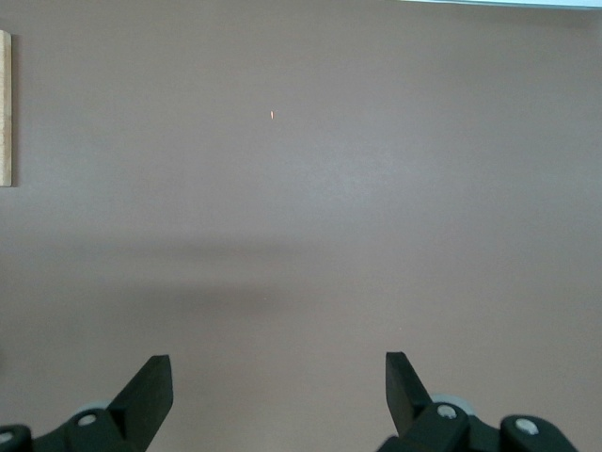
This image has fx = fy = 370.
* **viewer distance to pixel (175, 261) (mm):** 591
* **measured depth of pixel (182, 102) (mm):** 578
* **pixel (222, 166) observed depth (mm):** 585
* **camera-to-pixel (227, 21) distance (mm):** 573
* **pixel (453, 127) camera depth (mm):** 588
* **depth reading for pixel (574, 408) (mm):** 615
